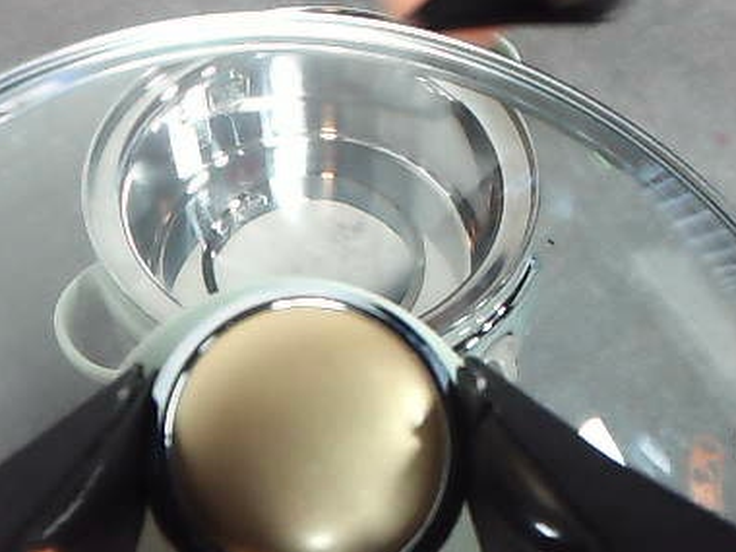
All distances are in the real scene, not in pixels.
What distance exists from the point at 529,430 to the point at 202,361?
0.138 feet

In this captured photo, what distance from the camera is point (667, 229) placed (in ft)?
0.711

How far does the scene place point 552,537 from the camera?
94mm

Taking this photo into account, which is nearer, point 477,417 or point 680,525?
point 680,525

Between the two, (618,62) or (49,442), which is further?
(618,62)

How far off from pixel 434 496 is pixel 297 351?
0.025 m

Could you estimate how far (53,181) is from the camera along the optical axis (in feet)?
1.997

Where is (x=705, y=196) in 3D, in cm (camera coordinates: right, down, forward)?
(7.7, -1.9, 20.8)

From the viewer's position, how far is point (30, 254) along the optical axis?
0.576 m

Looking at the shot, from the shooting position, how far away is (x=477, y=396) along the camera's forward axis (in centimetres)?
11.8

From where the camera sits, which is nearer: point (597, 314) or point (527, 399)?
point (527, 399)

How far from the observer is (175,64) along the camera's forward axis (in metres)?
0.209

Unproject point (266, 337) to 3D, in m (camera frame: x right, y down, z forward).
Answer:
(-0.014, 0.008, 0.117)

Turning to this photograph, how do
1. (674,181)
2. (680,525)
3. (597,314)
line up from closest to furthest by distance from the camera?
(680,525)
(674,181)
(597,314)

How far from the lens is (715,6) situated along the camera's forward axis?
727mm

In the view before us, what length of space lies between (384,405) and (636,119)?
0.597 m

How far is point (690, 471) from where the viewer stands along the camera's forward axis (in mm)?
507

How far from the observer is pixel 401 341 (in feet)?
0.391

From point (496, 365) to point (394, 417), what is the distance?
375mm

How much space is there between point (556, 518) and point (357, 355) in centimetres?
3.4

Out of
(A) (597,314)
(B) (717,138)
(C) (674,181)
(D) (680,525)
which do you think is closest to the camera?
(D) (680,525)

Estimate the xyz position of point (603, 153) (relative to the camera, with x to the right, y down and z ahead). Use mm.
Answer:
(58, -30, 220)

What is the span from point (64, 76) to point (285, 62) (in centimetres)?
5.5
